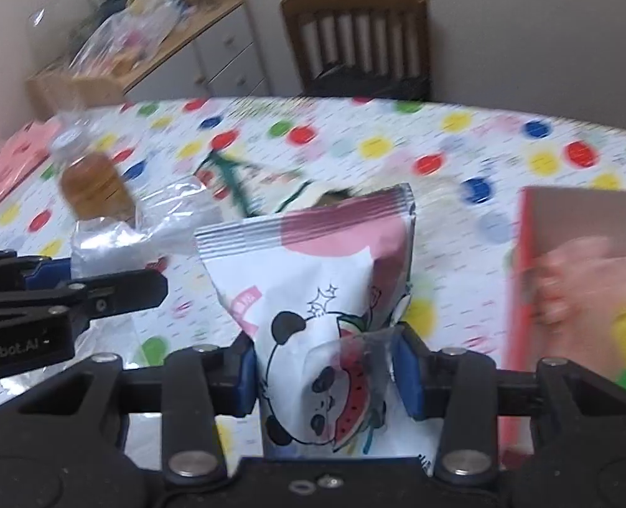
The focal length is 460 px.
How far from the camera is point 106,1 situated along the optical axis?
1.069 metres

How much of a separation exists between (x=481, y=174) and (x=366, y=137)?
0.172 metres

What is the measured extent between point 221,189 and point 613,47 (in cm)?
114.1

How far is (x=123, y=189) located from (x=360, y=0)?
969 mm

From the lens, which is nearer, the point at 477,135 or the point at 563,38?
the point at 477,135

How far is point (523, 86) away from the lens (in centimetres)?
117.3

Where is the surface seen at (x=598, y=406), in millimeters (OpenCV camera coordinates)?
(56, 31, 76)

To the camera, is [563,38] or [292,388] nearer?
[292,388]

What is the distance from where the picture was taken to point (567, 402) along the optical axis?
0.236 feet

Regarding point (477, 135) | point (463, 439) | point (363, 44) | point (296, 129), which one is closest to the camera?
point (463, 439)

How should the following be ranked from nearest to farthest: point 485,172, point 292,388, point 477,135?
point 292,388
point 485,172
point 477,135

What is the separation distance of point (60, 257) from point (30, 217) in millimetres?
164

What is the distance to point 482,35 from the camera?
3.642ft

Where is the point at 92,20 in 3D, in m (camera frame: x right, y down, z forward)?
(-0.601, -0.612, 1.028)

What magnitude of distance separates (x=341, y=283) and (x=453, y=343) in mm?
272

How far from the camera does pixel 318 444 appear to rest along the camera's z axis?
0.119 meters

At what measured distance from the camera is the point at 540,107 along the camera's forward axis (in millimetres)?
1200

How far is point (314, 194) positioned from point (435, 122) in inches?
9.28

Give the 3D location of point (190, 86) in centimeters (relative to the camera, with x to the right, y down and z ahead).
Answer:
(-31.6, -42.2, 110.0)

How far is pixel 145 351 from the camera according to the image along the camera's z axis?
0.425 meters

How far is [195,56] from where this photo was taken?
1095 millimetres

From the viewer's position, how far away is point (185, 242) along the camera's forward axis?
0.647ft

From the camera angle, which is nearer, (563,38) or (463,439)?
(463,439)
